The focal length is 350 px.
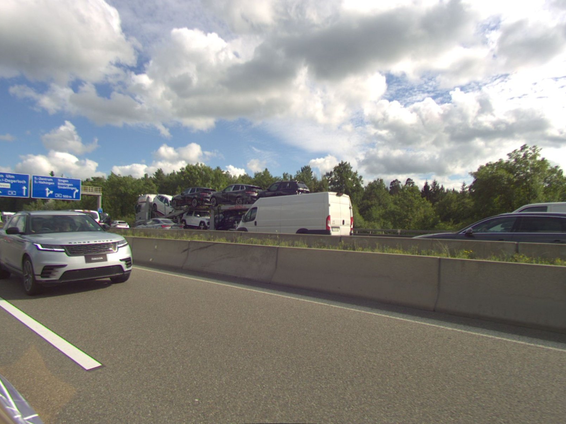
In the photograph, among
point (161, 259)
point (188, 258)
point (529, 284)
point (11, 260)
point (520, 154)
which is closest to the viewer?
point (529, 284)

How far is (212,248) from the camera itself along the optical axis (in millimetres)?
9451

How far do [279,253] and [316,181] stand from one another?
123 ft

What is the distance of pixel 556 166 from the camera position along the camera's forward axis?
98.2ft

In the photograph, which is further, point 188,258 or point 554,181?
point 554,181

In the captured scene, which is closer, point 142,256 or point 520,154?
point 142,256

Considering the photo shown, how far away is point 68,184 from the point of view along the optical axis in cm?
7169

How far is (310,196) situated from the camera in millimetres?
15482

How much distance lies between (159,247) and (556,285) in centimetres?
999

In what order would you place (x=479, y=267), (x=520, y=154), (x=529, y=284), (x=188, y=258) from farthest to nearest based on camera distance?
(x=520, y=154) > (x=188, y=258) > (x=479, y=267) > (x=529, y=284)

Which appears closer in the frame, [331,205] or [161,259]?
[161,259]

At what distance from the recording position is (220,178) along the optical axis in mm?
65878

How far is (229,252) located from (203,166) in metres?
60.7

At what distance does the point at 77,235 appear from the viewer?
914 cm

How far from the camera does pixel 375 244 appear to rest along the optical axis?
25.0ft

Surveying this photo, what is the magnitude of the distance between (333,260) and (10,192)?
76979 mm

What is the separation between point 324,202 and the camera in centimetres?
1492

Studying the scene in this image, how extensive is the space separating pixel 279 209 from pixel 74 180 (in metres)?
70.7

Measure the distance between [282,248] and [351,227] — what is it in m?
8.70

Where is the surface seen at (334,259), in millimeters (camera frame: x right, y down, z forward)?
(1014, 896, 6909)

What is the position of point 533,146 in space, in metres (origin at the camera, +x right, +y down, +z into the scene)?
(22.40, -5.67, 31.65)

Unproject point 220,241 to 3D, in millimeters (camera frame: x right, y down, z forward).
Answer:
(-1725, 790, 9743)

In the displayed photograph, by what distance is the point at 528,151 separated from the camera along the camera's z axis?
3057 centimetres
